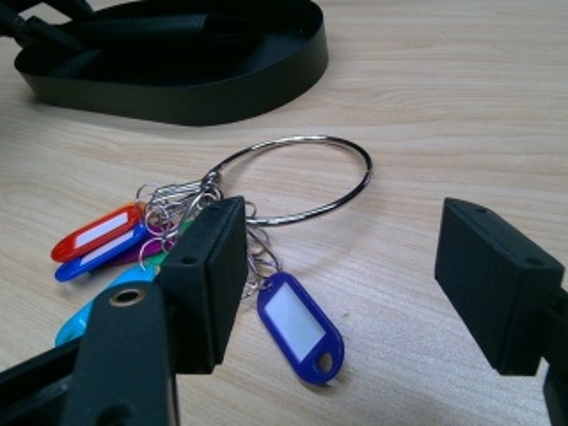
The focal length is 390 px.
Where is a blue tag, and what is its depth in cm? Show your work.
Location: (300, 325)
Edges: (277, 343), (323, 312)
Size in pixels = √((323 - 277)² + (343 - 312)²) = 55 px
Physical size ≈ 2.1 cm
Distance from the camera = focal length · physical size / size in pixels = 390 · 2.1 / 55 = 14.9 cm
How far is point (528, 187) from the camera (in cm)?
17.9
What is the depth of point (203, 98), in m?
0.248
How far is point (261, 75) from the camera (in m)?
0.245
